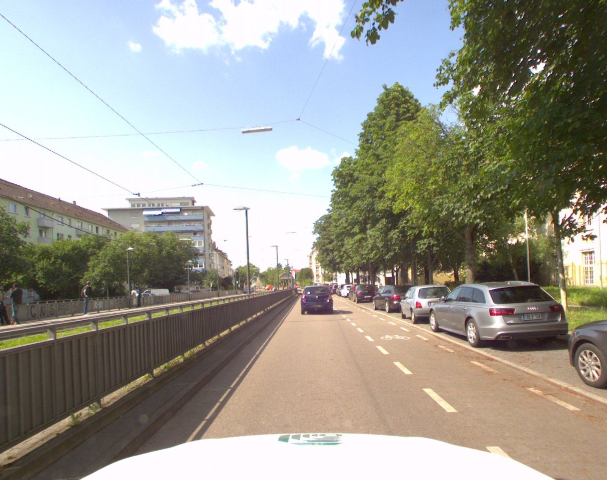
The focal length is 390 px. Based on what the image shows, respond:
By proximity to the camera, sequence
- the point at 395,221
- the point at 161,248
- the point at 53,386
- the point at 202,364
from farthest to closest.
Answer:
the point at 161,248 > the point at 395,221 > the point at 202,364 > the point at 53,386

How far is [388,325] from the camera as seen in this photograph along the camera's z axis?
13909 millimetres

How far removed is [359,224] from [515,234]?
17.3 meters

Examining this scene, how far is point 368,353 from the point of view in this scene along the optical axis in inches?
332

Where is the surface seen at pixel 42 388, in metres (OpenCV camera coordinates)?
(-2.24, 1.25, 3.27)

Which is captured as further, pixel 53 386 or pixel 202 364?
pixel 202 364

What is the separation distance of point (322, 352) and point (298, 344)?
1.26 m

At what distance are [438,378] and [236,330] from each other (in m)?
6.59

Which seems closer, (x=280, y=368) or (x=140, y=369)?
(x=140, y=369)

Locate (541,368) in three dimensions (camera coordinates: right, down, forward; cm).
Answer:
(403, 215, 648)

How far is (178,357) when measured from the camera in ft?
22.5

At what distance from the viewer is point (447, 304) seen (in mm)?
10640

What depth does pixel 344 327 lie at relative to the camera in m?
13.9

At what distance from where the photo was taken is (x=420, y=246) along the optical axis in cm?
2417

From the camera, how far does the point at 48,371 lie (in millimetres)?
3383

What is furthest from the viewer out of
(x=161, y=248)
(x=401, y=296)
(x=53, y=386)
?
(x=161, y=248)

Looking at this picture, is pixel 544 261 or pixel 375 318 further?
pixel 544 261

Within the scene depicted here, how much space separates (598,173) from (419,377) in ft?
14.0

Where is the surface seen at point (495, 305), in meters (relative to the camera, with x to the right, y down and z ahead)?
(4.09, 1.38, 8.30)

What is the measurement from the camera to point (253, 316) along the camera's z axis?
51.6 ft

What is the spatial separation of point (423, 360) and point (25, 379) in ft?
21.4

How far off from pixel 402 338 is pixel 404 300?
5477 millimetres

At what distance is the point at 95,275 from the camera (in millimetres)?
42868
